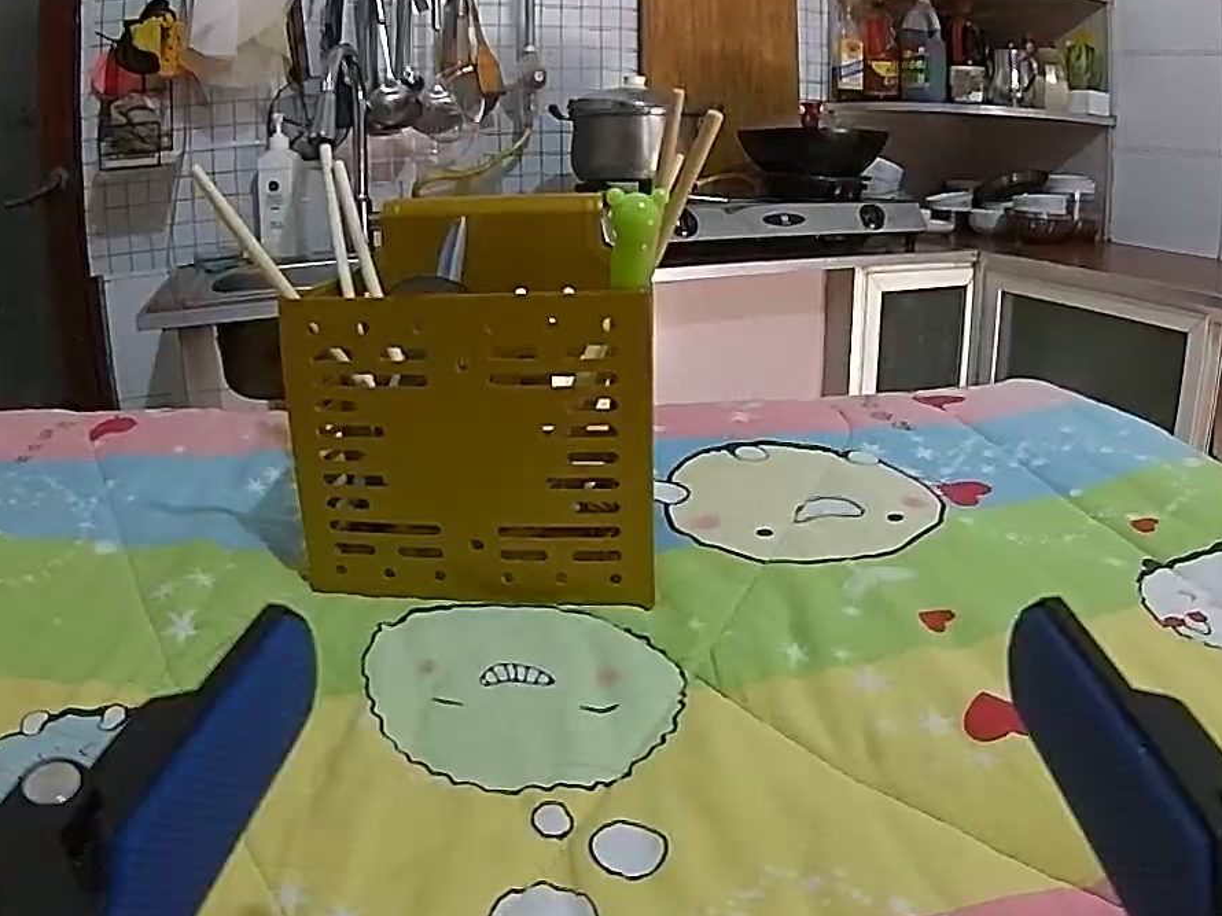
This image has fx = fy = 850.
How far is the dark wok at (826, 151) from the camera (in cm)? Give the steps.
Physical span ≈ 27.6 cm
Edge pixels: (744, 148), (878, 154)
Apparent span = √((878 - 744)² + (154 - 148)²) = 134 px
Distance = focal length · physical span / apparent span = 850 · 27.6 / 134 = 175.1 cm
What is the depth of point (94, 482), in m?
0.42
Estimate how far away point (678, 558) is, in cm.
37.8
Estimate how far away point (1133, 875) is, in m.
0.07
